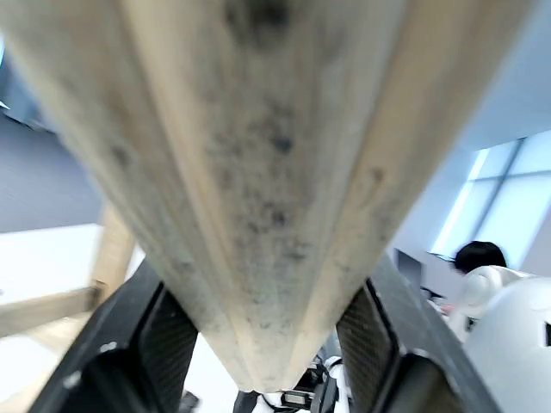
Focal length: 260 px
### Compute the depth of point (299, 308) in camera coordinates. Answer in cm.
6.3 centimetres

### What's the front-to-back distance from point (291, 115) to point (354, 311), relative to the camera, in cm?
2.8 centimetres

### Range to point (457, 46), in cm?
3.3 centimetres

